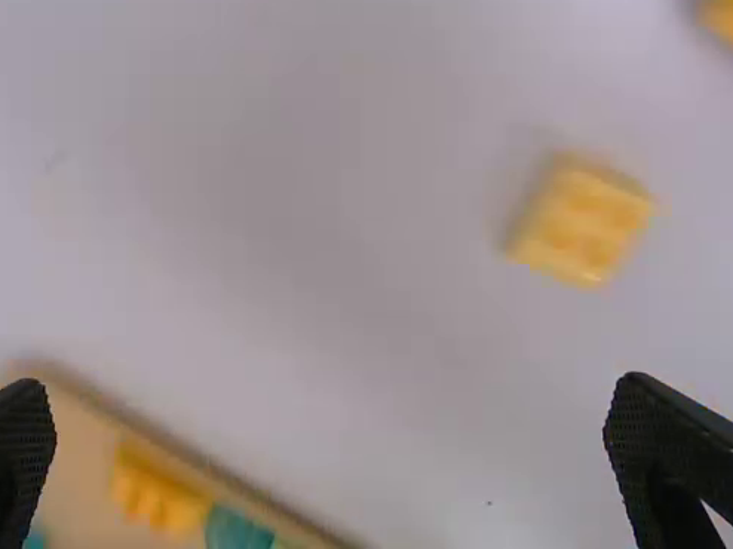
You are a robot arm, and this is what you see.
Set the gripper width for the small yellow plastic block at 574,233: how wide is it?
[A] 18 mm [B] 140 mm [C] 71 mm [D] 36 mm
D
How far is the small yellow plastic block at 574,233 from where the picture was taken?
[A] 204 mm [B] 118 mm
A
